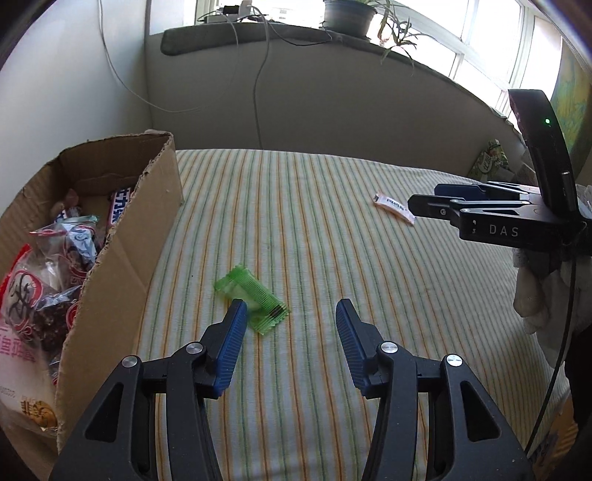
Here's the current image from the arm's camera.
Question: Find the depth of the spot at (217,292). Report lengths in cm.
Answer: 13.6

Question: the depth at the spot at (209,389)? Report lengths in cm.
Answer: 6.1

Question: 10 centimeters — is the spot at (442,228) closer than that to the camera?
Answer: No.

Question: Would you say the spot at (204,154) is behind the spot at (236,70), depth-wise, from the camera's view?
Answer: No.

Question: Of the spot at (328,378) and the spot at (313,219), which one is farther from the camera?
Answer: spot at (313,219)

